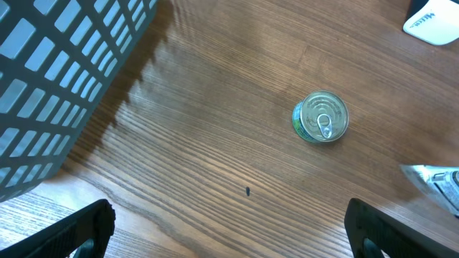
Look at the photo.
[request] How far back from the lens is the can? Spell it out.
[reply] thirty-four centimetres
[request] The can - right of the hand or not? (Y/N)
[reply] Y
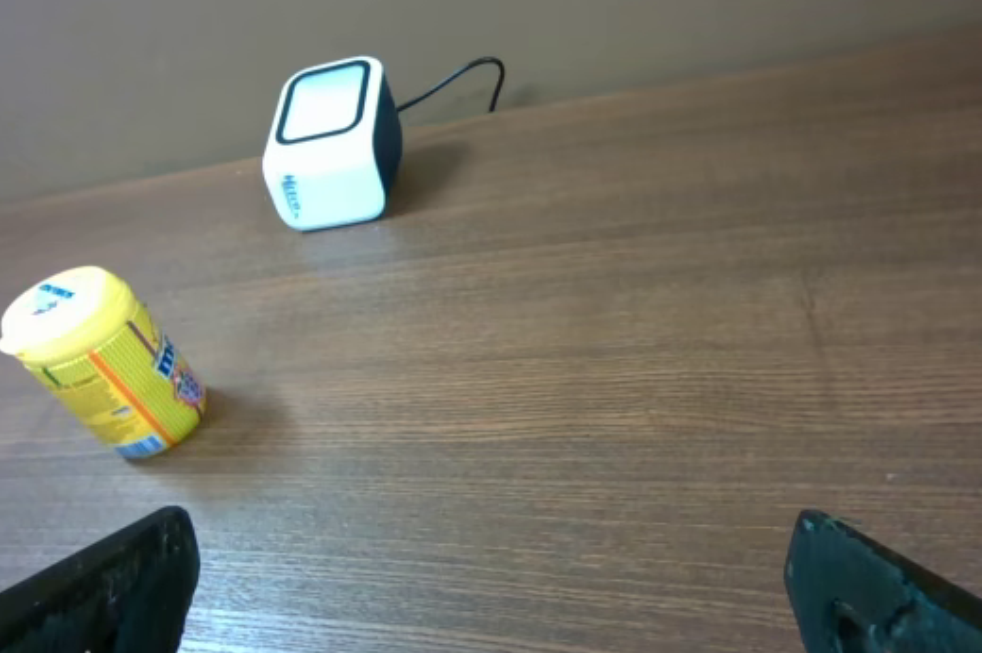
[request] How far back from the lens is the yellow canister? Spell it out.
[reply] twenty-eight centimetres
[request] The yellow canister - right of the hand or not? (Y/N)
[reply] N
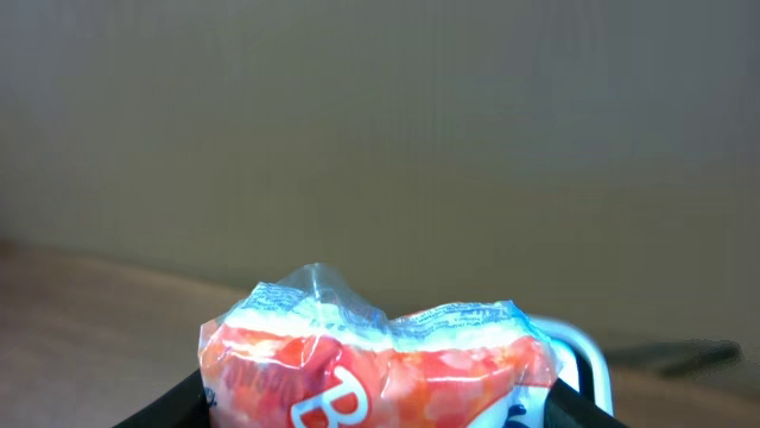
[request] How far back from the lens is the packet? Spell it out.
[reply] seven centimetres
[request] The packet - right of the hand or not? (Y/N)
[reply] N
